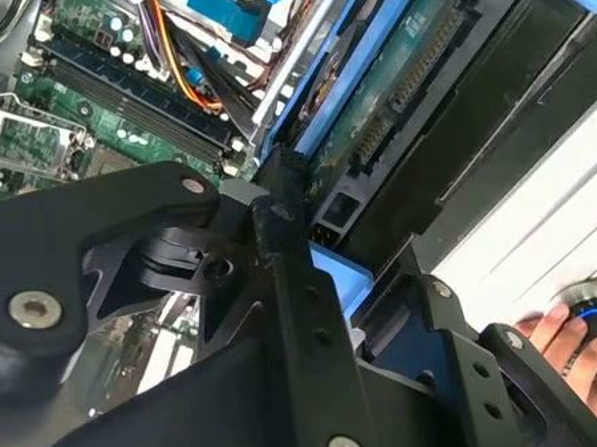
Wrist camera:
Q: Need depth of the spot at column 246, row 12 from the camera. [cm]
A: 16.5
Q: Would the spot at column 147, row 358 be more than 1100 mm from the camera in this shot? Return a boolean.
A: false
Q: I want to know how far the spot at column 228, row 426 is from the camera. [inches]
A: 2.8
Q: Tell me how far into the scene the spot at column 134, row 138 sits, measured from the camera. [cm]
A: 38.2
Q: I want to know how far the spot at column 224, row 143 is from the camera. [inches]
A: 14.4
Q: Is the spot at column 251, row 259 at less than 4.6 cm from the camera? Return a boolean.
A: false
